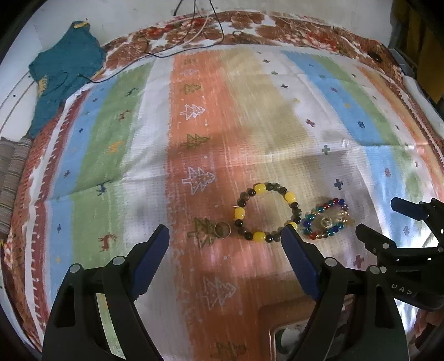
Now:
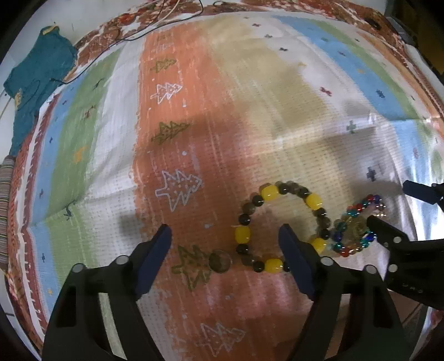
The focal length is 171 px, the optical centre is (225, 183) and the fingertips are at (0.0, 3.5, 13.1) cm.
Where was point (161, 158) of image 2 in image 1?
[189, 158]
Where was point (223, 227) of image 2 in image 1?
[227, 207]
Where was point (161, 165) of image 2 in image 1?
[188, 163]
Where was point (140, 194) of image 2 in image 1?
[170, 180]
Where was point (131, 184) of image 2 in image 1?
[164, 173]
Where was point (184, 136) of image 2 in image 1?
[206, 145]
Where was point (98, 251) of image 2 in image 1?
[126, 220]
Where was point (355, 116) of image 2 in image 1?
[330, 142]
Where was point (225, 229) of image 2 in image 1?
[228, 209]
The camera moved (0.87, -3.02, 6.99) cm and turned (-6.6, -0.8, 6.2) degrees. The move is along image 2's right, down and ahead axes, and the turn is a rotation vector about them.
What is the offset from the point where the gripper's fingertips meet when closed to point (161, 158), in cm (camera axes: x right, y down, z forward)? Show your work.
Match in image 1: (189, 158)
Lens distortion: too large to triangulate
Depth: about 14.5 cm
Right of the camera: about -5.7 cm
Down from the camera: about -2.2 cm
From the fingertips = (right, down, depth) - fingertips = (-5.7, -2.2, 14.5) - (0.0, 3.5, 13.1) = (-5.7, -5.7, 1.4) cm
Between the fingers? no
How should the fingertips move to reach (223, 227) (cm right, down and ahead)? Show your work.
Match in image 1: (227, 207)
Lens distortion: small
Corrected for the turn = (227, 207) rotated by (6.6, 0.8, -6.2) degrees = (231, 187)
Parallax in y = 187 - 227 = -40 px
Pixels from centre = 187 - 183 = 4 px
Depth = (focal length * move down - pixels from centre * move ahead) / parallax = (171 * (-3.02) - 4 * 6.99) / (-40) = (-516.42 - 27.96) / (-40) = -544.38 / (-40) = 13.6 cm
Right of the camera = (x - centre x) * depth / focal length = (223 - 225) * 13.6 / 171 = -0.2 cm
Down from the camera = (y - centre y) * depth / focal length = (227 - 183) * 13.6 / 171 = 3.5 cm
From the fingertips = (right, down, depth) - fingertips = (-0.2, 3.5, 13.6) - (0.0, 3.5, 13.1) = (-0.2, 0.0, 0.5) cm
Between the fingers? maybe
